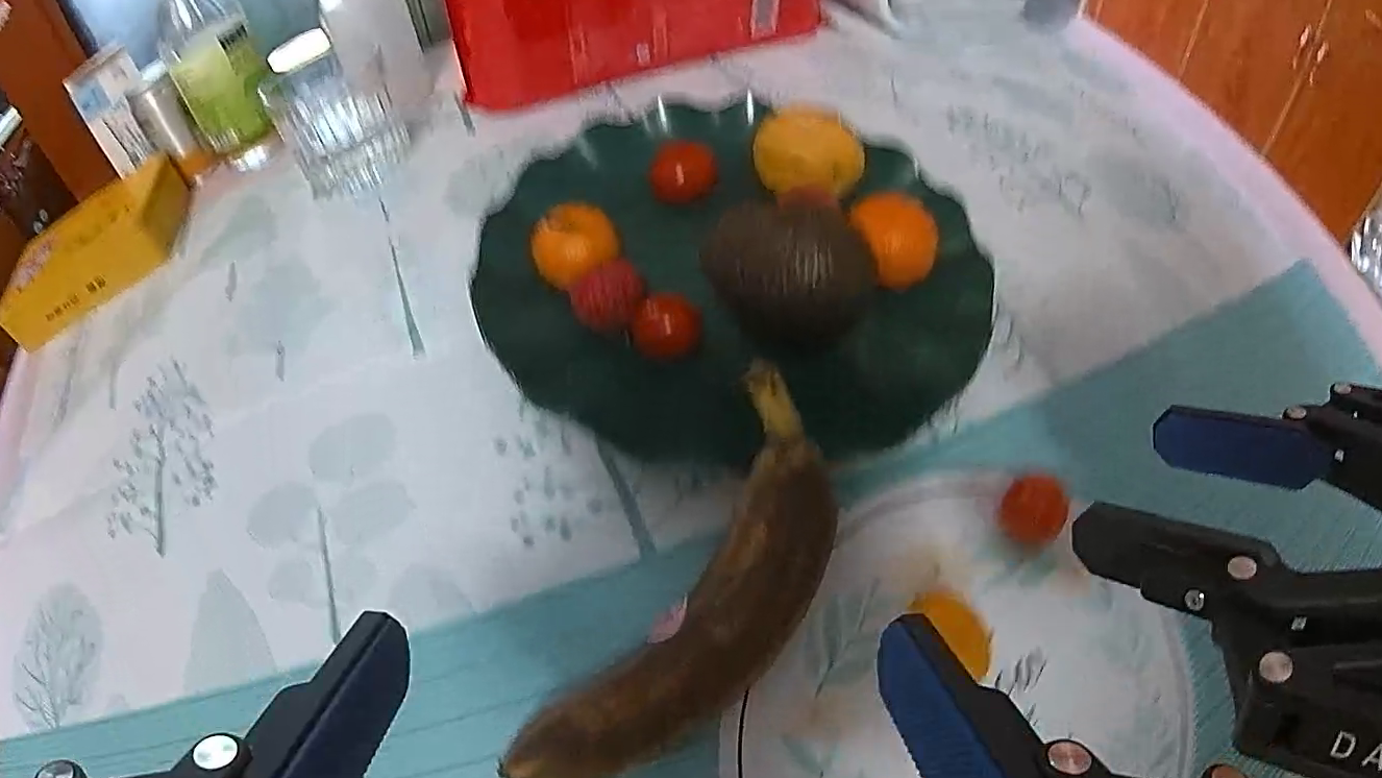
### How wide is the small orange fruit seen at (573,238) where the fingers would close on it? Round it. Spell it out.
Four centimetres

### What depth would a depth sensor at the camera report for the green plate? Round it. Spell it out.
Twenty-five centimetres

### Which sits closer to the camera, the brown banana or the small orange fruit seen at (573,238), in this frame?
The brown banana

